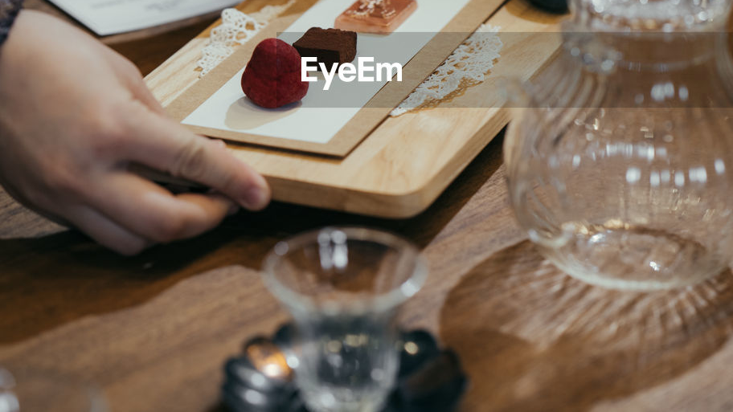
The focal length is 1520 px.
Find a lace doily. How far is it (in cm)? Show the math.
Location: (424, 93)
Opposite edges: (210, 35), (489, 71)
Apparent size = √((489 - 210)² + (71 - 35)²) = 281 px
Physical size ≈ 12.6 cm
Depth = focal length · physical size / apparent size = 1520 · 12.6 / 281 = 68.2 cm
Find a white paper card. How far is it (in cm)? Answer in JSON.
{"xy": [338, 94], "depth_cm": 65.0}
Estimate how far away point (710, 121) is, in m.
0.56
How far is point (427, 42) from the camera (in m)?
0.69
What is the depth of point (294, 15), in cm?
72.6
